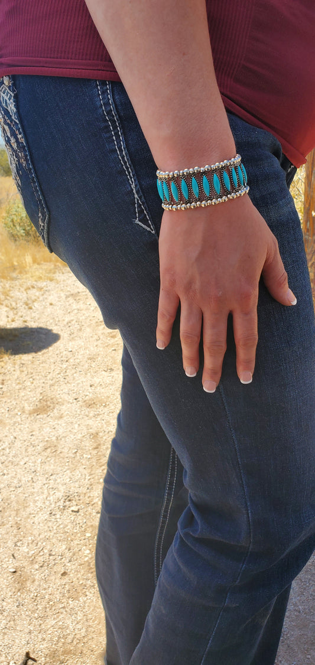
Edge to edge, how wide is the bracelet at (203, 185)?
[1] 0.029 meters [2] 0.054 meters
1
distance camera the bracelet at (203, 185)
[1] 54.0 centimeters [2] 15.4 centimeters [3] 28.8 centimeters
1
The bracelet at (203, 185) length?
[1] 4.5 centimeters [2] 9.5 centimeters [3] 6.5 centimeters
3
